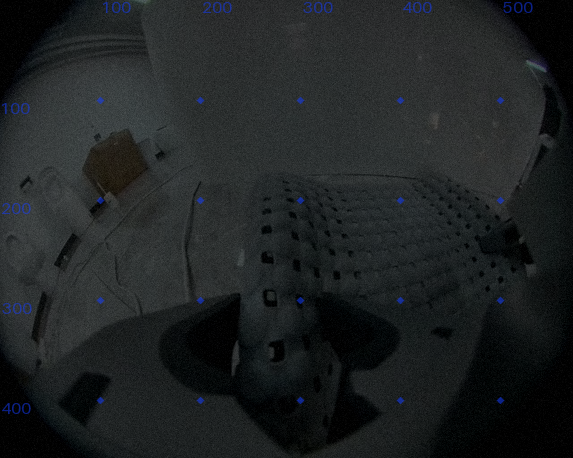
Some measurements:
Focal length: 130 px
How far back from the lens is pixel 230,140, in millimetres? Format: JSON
{"answer_mm": 260}
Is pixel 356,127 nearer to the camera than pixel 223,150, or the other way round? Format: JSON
{"answer": "pixel 356,127"}
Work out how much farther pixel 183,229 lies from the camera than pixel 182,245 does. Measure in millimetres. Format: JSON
{"answer_mm": 35}
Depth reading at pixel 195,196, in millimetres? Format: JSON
{"answer_mm": 336}
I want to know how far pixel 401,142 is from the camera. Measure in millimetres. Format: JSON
{"answer_mm": 212}
